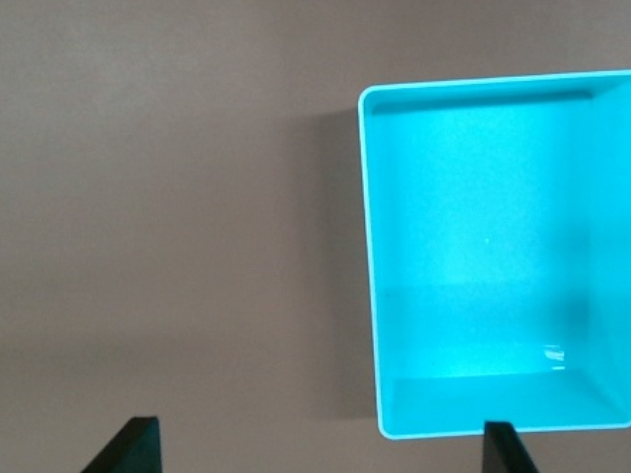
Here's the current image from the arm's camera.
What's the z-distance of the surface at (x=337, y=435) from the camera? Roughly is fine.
Approximately 58 cm
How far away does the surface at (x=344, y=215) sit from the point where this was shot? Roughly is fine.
Approximately 53 cm
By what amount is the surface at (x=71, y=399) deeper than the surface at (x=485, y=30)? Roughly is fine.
Approximately 12 cm
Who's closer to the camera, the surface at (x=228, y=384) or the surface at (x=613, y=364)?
The surface at (x=613, y=364)
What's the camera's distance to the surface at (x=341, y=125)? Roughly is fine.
Approximately 52 cm
